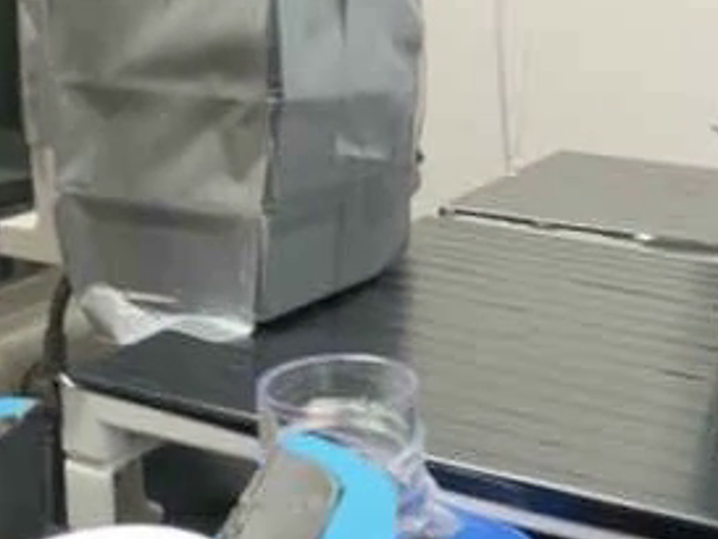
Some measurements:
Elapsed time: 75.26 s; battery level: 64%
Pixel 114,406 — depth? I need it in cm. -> 32.9
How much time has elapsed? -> 75.26 s
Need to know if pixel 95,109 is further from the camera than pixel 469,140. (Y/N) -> N
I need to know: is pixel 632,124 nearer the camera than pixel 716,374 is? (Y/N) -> N
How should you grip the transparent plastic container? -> Grip its sides gently and keep it upright so that it doesn't crack or spill.
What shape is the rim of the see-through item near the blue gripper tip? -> Round
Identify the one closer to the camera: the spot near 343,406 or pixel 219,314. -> spot near 343,406
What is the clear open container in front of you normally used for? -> Holding things
